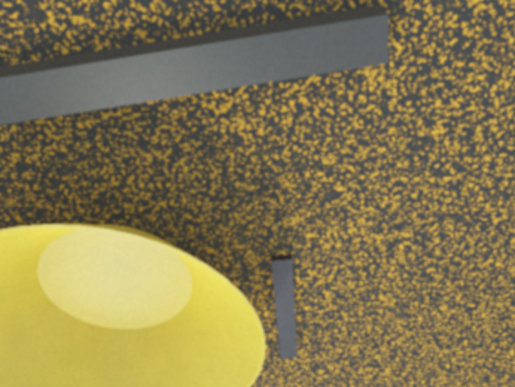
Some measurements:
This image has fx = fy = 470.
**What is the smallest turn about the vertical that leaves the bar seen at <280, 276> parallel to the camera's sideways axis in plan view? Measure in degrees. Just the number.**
85

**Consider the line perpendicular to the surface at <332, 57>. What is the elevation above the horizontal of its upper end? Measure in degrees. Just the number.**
90

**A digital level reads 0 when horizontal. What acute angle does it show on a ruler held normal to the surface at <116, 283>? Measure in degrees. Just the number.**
90

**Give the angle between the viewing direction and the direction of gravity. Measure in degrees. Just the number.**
37

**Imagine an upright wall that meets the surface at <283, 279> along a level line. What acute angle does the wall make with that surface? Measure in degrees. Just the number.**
90

